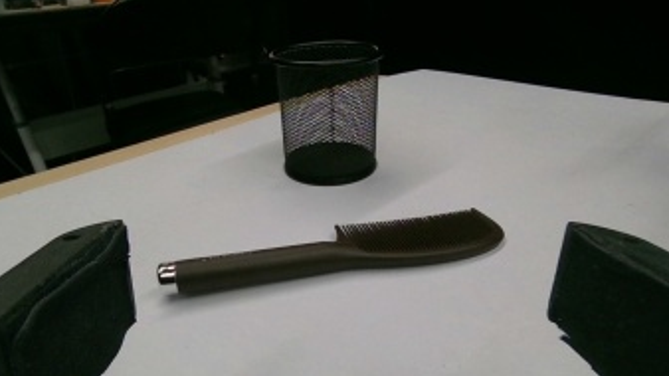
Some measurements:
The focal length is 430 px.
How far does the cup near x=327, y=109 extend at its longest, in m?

0.123 m

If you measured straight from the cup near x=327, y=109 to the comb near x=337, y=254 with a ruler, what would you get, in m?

0.126 m

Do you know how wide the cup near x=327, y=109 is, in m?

0.076 m

